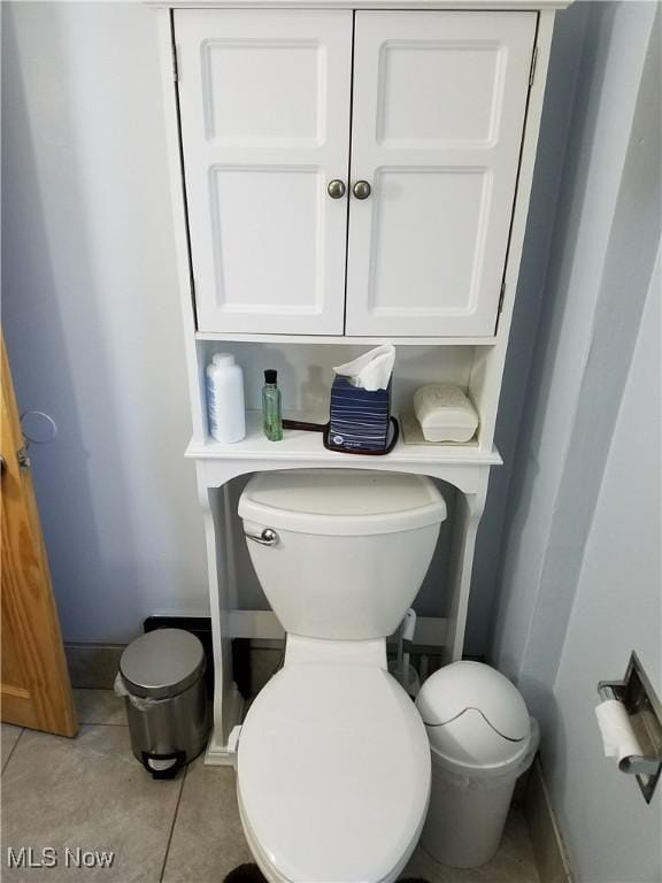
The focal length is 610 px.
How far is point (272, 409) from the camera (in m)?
1.259
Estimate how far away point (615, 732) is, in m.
0.916
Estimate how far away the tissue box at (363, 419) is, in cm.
121.3
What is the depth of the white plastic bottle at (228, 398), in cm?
122.6
